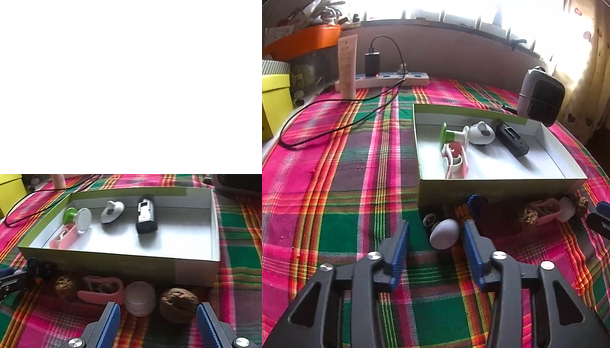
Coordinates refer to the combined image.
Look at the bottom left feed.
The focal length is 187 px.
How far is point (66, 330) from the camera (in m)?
0.15
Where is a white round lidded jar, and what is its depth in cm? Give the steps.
Pixel: (140, 298)
Edges: (137, 281), (141, 316)
Span in pixels = √((141 − 137)² + (316 − 281)²) = 35 px
True span ≈ 3.1 cm
Depth = focal length × true span ÷ span in pixels = 187 × 3.1 ÷ 35 = 16.6 cm
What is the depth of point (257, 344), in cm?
12.6
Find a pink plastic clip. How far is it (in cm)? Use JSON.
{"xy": [65, 239], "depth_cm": 22.6}
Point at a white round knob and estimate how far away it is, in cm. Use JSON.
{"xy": [113, 211], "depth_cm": 25.0}
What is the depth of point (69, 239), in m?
0.23
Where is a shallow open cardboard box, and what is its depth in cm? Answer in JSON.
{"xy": [197, 266], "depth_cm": 15.8}
